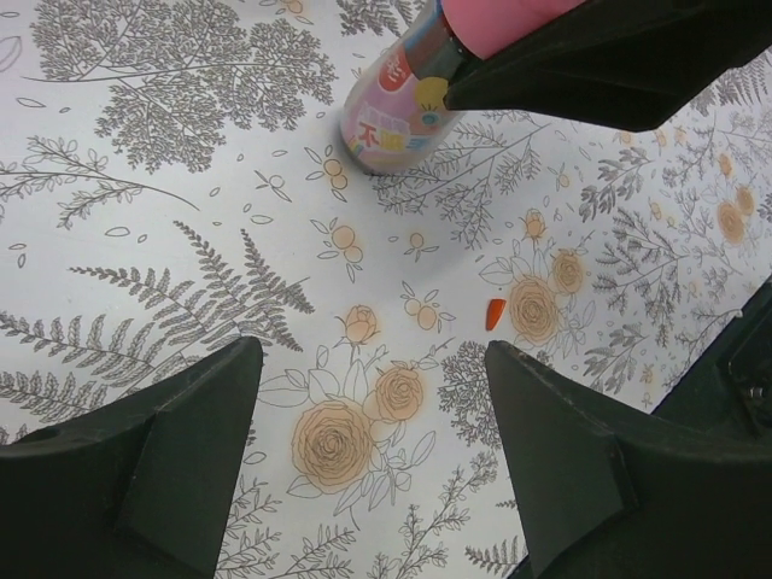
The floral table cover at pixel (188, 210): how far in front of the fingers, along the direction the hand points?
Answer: 7.7 centimetres
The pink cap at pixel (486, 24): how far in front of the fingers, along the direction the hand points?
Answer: 8.2 centimetres
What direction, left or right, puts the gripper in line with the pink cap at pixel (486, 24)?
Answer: Right
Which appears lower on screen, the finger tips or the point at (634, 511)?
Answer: The point at (634, 511)
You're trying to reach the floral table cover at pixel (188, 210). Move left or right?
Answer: Left
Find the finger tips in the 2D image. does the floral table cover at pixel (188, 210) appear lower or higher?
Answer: Higher
